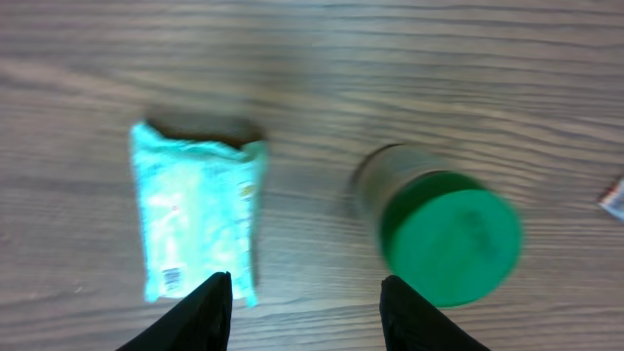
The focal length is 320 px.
1. Is the closest approach of the TCP's axis to the round container seen at 445,225 within 3.5cm?
no
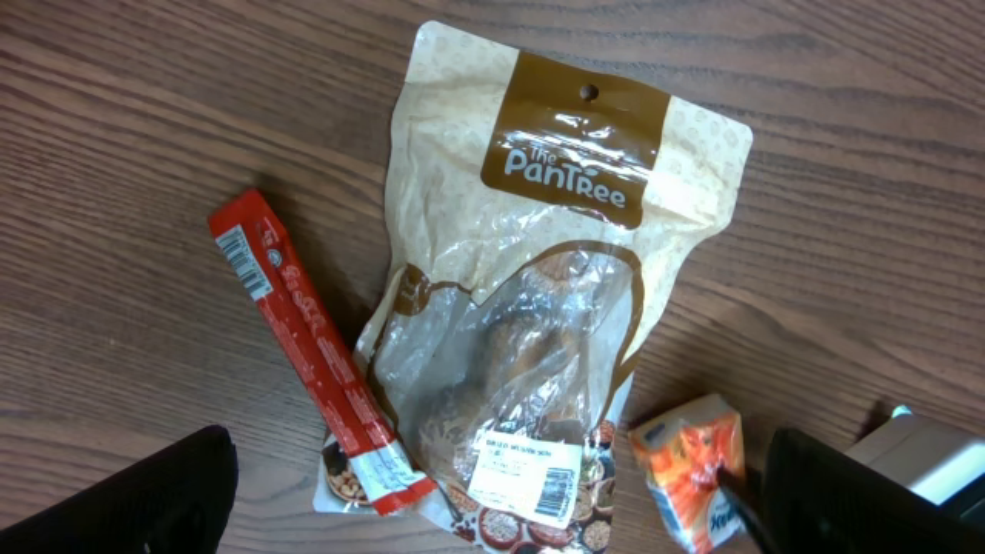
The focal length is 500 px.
2. Is the closest approach of the TCP's axis to the red stick pack seen at 243,223 within 5.1cm?
no
